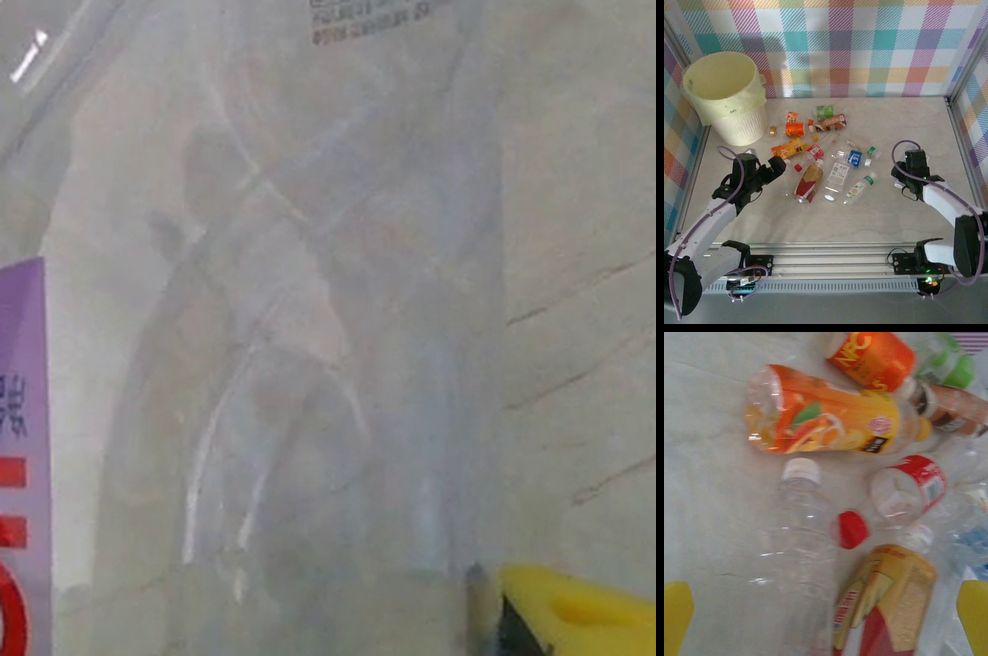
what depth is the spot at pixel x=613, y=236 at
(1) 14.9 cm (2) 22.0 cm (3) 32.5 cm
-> (1) 14.9 cm
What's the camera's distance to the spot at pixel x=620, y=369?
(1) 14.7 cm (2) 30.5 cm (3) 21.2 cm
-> (1) 14.7 cm
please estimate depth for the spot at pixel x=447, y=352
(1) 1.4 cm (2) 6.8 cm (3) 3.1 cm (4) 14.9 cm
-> (4) 14.9 cm
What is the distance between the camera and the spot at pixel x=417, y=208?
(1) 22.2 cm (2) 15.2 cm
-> (2) 15.2 cm
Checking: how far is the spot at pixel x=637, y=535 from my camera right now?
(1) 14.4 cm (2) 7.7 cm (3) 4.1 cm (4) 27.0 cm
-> (1) 14.4 cm
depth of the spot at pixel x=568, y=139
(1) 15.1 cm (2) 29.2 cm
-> (1) 15.1 cm
